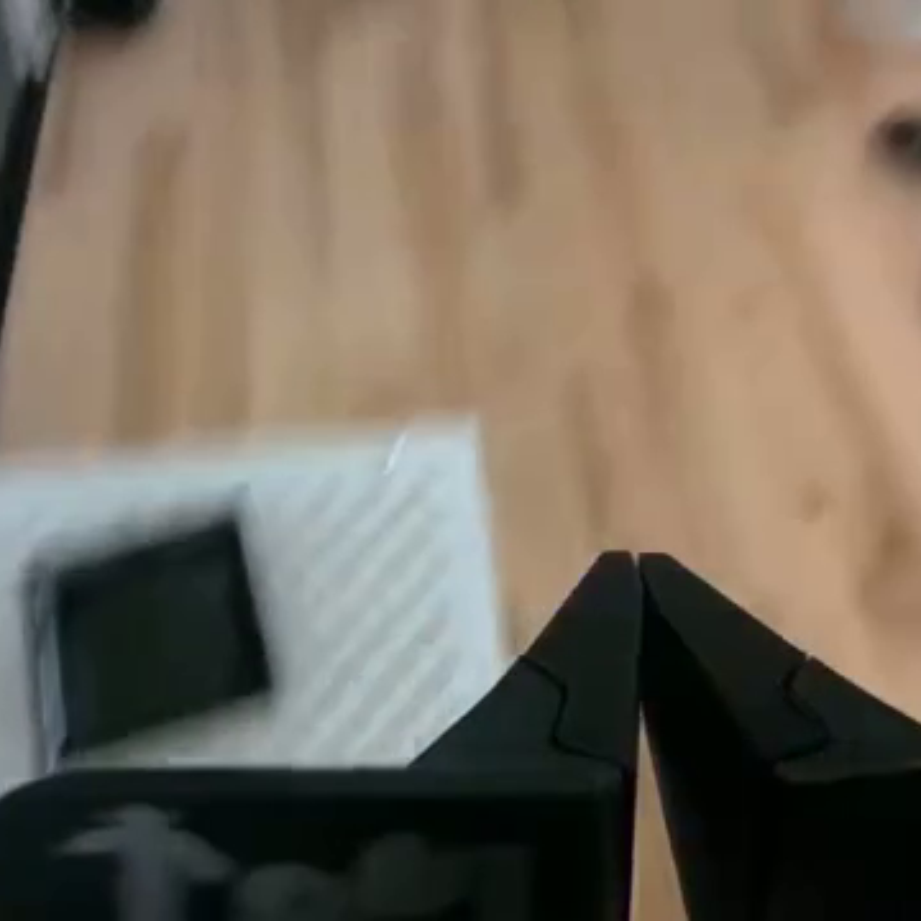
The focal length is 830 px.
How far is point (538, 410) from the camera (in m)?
0.481
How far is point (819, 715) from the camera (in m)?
0.064
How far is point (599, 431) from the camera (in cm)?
47.7
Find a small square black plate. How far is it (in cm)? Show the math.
Pixel: (149, 640)
Endpoints: (34, 673), (253, 603)
Size in the image = sqrt((253 - 34)**2 + (673 - 603)**2) = 230 px
Real size ~ 6.4 cm
Distance from the camera = focal length * real size / size in the image = 830 * 6.4 / 230 = 23.1 cm
